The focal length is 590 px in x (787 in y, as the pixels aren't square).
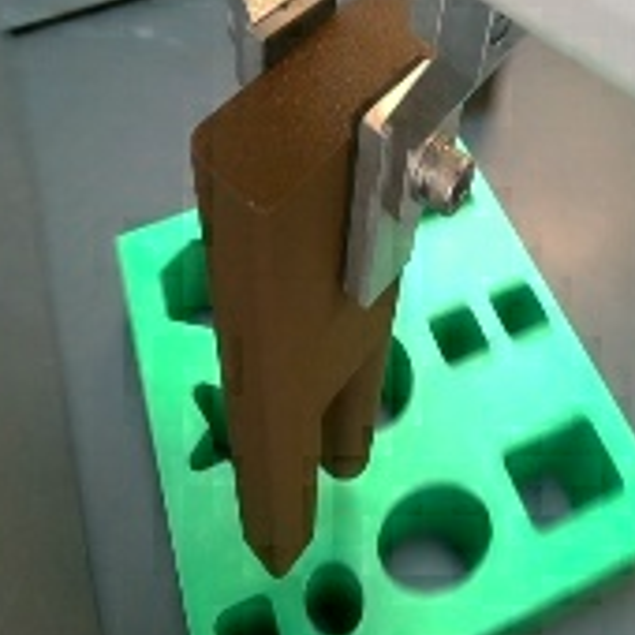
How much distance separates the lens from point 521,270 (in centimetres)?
34.7

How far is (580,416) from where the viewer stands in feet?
0.999

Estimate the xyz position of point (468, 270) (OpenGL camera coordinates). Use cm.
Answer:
(8.8, 2.0, -34.6)

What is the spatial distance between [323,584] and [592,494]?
0.149 metres

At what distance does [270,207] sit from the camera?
0.112 meters

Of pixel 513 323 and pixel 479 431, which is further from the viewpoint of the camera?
pixel 513 323

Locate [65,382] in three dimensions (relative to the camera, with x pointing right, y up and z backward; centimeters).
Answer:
(-15.8, -3.1, -35.9)

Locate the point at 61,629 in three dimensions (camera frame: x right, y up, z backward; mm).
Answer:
(-122, -112, -269)

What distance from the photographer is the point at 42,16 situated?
1.743 feet

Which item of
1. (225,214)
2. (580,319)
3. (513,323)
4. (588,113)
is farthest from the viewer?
(588,113)

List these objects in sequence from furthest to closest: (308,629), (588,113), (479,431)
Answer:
(588,113) → (479,431) → (308,629)

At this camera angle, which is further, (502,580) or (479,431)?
(479,431)

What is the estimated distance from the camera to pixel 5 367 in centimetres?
32.3

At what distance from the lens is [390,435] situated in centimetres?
29.5

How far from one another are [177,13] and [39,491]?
37.4 centimetres

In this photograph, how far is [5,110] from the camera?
17.85 inches

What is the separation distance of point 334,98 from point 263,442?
7.4 cm

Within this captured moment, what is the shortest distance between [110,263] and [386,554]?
0.239 metres

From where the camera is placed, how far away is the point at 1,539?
0.882 feet

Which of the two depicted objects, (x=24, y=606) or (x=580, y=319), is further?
(x=580, y=319)

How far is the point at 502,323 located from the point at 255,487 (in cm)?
22.1

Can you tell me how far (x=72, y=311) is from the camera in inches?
15.13

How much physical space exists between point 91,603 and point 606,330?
0.338 metres
